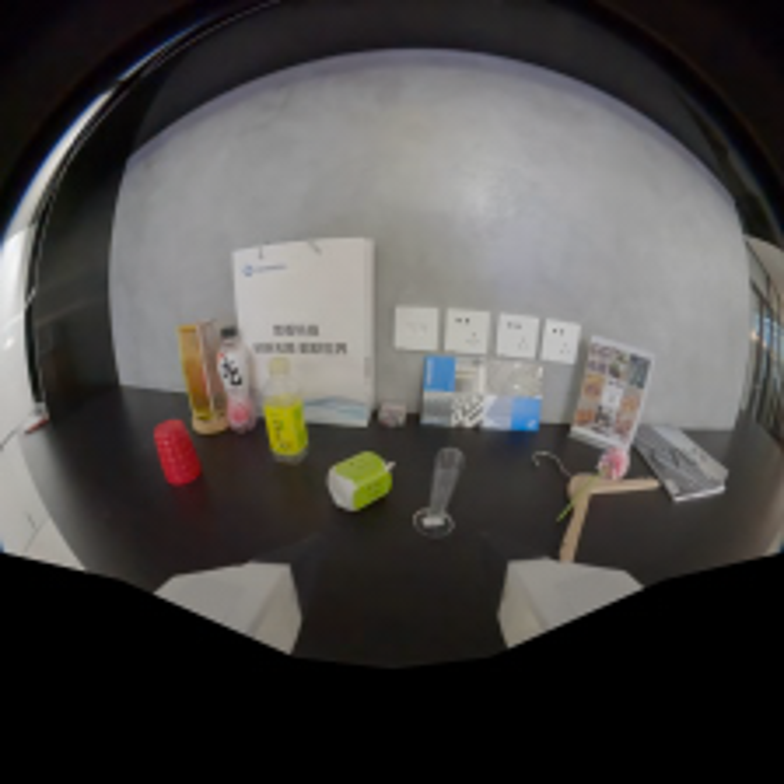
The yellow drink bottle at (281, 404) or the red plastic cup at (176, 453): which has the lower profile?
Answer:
the red plastic cup
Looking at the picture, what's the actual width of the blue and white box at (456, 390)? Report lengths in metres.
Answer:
approximately 0.127 metres
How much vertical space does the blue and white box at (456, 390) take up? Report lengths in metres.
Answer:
approximately 0.116 metres
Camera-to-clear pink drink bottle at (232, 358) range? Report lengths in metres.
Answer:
approximately 0.494 metres
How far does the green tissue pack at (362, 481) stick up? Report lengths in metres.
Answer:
approximately 0.056 metres
